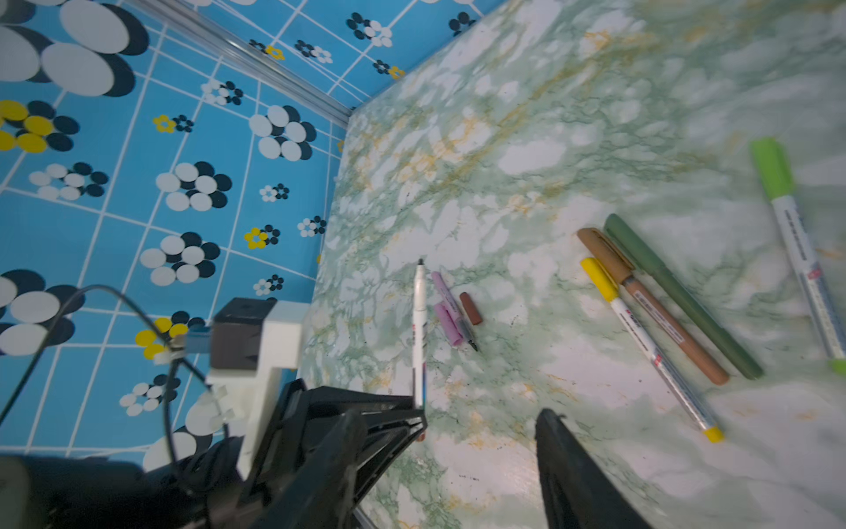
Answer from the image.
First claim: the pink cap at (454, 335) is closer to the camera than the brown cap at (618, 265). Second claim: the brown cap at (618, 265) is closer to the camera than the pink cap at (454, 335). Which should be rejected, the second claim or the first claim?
the first claim
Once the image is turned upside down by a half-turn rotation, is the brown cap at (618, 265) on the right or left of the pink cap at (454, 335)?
left
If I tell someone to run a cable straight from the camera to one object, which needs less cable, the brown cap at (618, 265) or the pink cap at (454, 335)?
the brown cap
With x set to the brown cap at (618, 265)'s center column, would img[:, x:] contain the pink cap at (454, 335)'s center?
no
